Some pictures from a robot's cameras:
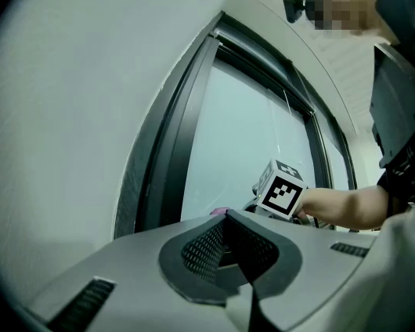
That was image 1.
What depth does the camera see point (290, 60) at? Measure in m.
Roughly 0.91 m
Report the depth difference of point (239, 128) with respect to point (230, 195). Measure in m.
Roughly 0.07 m
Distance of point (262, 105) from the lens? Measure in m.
Roughly 0.49 m
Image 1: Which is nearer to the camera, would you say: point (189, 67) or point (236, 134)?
Point (189, 67)
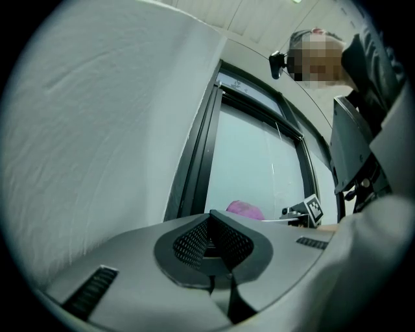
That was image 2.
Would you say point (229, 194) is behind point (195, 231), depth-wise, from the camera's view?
Yes
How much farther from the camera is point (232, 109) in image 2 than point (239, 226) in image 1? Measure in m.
0.50 m
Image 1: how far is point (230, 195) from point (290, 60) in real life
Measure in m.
Roughly 1.76 m
